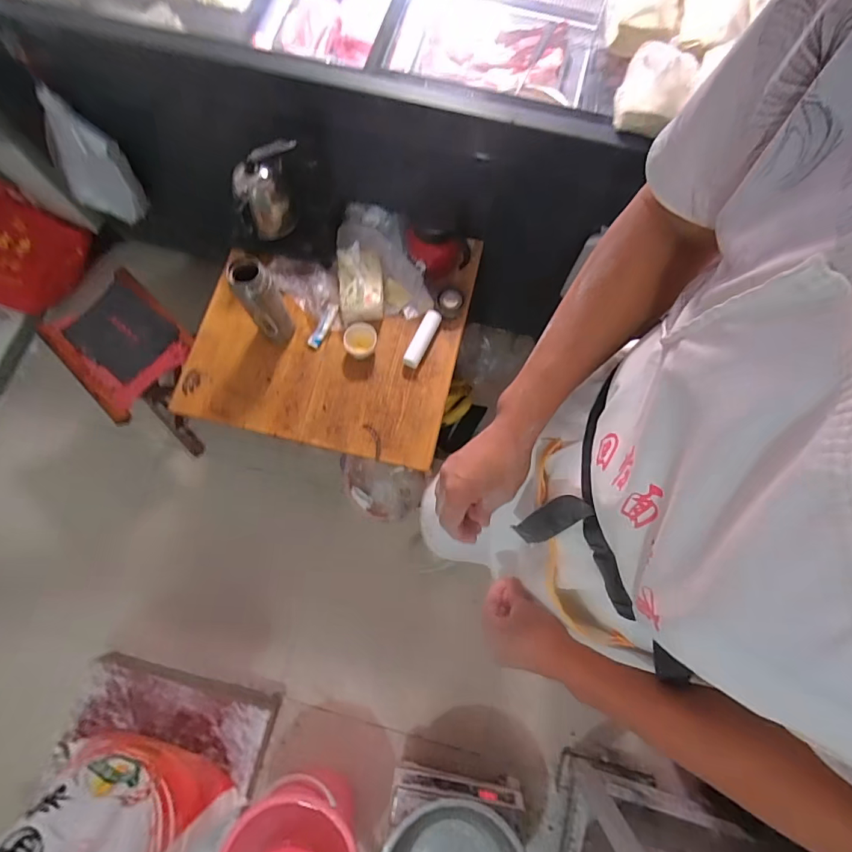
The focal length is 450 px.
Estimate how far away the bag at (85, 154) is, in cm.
111.8
